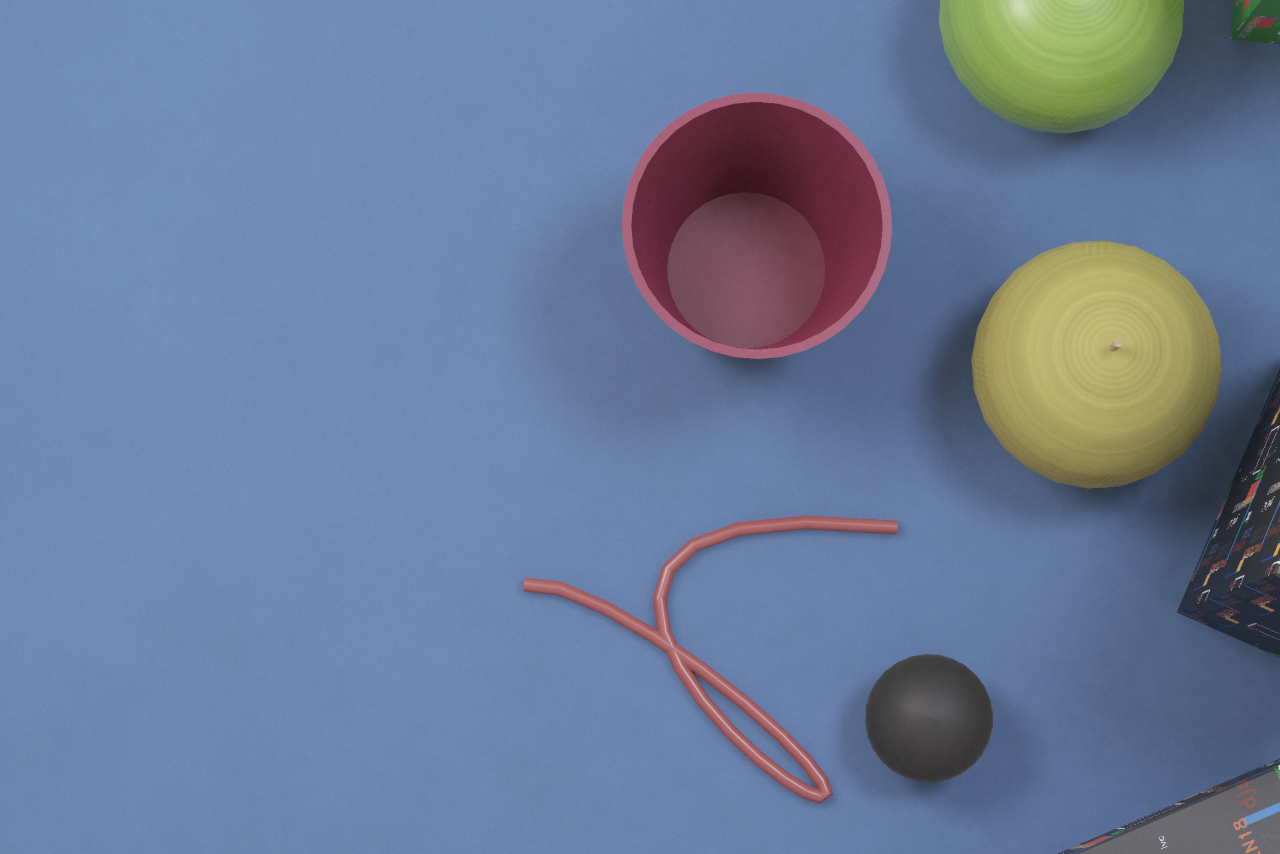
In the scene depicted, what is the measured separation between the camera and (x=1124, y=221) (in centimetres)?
115.7

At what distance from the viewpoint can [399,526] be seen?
114.2 cm

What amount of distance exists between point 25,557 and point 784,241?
0.282 m

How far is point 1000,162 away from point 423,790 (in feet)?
0.968

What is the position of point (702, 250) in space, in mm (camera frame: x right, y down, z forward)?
(22, -61, 1150)

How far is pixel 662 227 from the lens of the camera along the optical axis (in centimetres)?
112.6

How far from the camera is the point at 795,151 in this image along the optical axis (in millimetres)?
1105

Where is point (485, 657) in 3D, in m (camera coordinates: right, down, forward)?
(-0.053, 0.079, 1.137)

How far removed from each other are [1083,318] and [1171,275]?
0.125 ft

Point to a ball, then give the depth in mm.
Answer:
[929, 718], 1093 mm

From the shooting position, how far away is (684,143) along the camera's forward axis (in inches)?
42.71

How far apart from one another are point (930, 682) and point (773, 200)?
179 millimetres

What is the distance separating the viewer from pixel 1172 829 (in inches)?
43.10

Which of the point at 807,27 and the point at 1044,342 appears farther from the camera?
the point at 807,27

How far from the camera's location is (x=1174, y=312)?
3.552 ft

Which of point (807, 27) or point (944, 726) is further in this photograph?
point (807, 27)

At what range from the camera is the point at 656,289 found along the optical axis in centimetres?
109.3
